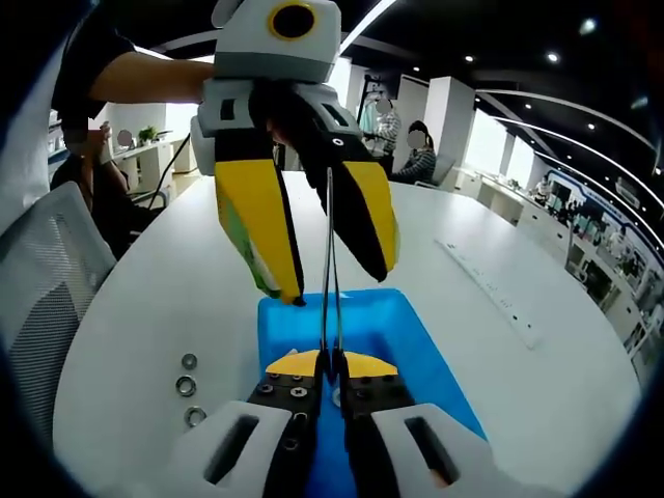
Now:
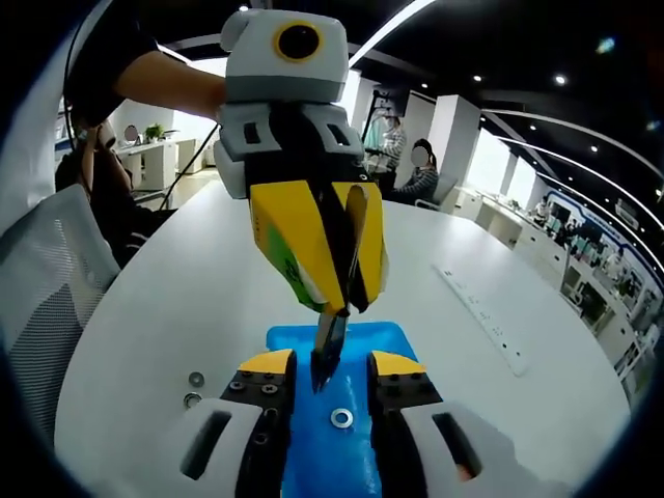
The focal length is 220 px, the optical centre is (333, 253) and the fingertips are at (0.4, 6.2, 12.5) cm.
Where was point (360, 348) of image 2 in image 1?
[362, 318]
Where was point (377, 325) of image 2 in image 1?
[380, 292]
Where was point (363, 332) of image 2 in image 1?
[366, 300]
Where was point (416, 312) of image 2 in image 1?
[421, 284]
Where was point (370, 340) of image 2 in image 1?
[372, 310]
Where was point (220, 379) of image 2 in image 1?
[215, 362]
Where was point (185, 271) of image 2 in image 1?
[179, 261]
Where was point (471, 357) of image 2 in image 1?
[481, 329]
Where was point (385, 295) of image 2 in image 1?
[398, 265]
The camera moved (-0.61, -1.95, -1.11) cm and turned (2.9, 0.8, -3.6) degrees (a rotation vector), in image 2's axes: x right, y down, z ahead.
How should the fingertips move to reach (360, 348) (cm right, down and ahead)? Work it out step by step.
In image 1: (362, 318)
Lens distortion: too large to triangulate
Depth: about 20.0 cm
Right of the camera: about 2.6 cm
Down from the camera: about 9.2 cm
From the fingertips = (right, down, depth) - fingertips = (2.6, 9.2, 20.0) - (0.4, 6.2, 12.5) = (2.2, 3.0, 7.5) cm
Would closing now pinch that exact spot? no
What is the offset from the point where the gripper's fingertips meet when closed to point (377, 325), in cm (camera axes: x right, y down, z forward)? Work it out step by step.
In image 1: (380, 292)
Lens distortion: too large to triangulate
Depth: about 19.4 cm
Right of the camera: about 4.1 cm
Down from the camera: about 6.7 cm
From the fingertips = (right, down, depth) - fingertips = (4.1, 6.7, 19.4) - (0.4, 6.2, 12.5) = (3.7, 0.5, 6.9) cm
Would closing now pinch that exact spot? no
